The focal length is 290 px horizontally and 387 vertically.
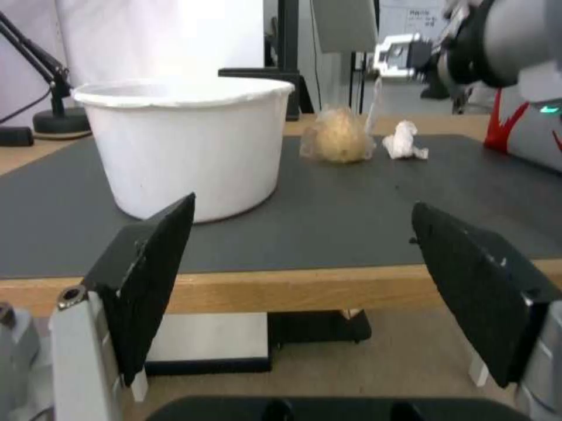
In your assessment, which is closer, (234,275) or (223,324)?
(234,275)

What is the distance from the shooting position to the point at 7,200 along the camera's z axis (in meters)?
0.307

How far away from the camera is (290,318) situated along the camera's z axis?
4.303ft

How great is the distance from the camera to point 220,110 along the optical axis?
0.227 metres

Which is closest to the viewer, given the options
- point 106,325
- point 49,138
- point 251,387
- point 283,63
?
point 106,325

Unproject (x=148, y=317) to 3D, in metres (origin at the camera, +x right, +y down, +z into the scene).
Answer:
(-0.043, 0.026, 0.092)

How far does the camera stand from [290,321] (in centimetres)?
130.0

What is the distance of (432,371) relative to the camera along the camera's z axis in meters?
1.164

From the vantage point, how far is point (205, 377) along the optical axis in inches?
44.95

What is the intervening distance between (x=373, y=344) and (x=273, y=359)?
456 mm

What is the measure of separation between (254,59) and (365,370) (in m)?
0.991

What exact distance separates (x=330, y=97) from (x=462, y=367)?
7.486ft

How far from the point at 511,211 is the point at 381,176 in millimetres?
143

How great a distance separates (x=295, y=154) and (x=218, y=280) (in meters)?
0.280

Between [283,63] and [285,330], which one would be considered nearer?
[283,63]

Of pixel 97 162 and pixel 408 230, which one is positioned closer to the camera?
pixel 408 230

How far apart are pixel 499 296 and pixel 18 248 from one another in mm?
321

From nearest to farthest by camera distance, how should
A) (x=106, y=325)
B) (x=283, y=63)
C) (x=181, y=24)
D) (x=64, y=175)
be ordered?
1. (x=106, y=325)
2. (x=64, y=175)
3. (x=181, y=24)
4. (x=283, y=63)

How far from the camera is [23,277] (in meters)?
0.205

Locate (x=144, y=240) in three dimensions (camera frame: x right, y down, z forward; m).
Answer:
(-0.044, 0.007, 0.092)

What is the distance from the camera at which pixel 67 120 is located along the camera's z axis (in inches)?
21.77

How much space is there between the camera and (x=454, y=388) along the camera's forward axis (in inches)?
43.22

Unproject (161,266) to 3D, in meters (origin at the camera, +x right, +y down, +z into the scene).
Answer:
(-0.042, 0.014, 0.100)
